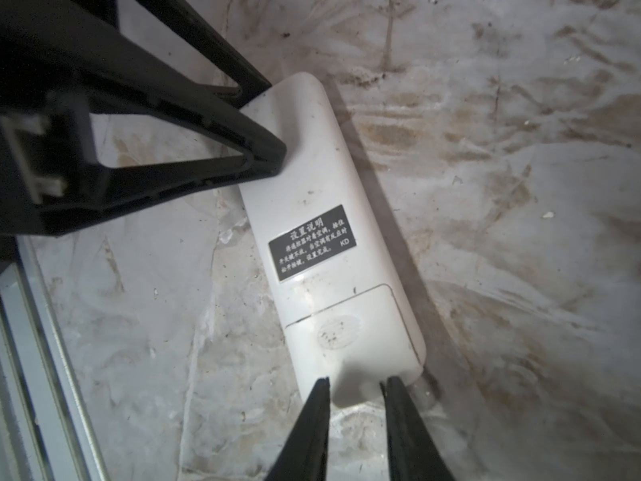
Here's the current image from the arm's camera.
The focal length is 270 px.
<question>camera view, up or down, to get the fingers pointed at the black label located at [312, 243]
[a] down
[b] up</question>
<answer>b</answer>
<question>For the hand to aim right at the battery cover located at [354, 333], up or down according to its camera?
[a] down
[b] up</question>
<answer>b</answer>
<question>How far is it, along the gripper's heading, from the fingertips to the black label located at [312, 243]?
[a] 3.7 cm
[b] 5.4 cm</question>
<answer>a</answer>
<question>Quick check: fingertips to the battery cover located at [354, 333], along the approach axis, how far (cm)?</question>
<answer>1.5 cm</answer>
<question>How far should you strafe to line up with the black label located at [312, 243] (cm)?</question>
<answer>Left: 1.7 cm</answer>
